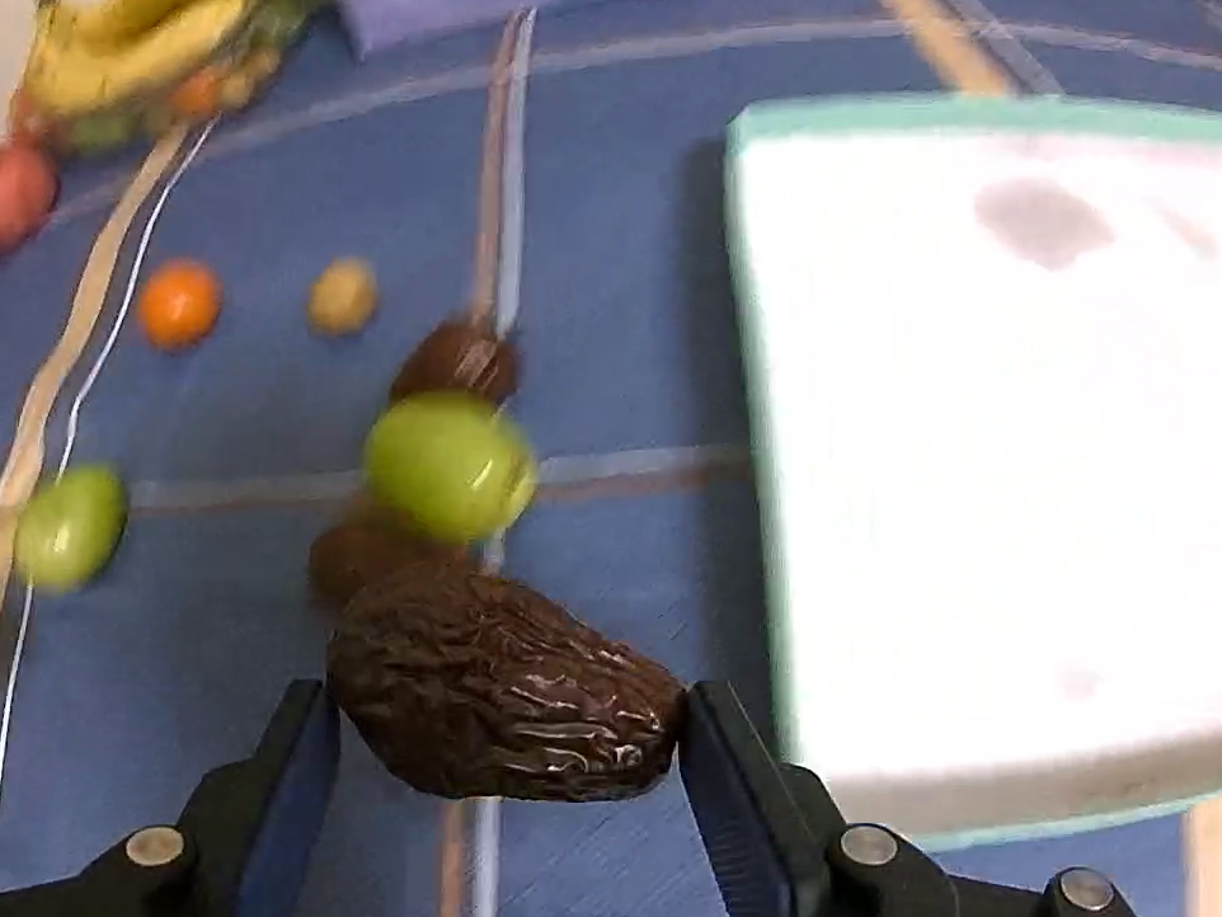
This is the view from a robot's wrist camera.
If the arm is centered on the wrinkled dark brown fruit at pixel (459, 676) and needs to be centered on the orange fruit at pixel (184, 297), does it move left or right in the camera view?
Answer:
Left.
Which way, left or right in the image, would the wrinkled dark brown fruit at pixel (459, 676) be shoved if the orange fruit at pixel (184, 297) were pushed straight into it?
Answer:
Right.
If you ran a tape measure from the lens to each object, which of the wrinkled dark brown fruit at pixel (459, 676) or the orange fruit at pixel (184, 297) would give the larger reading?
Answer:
The orange fruit.
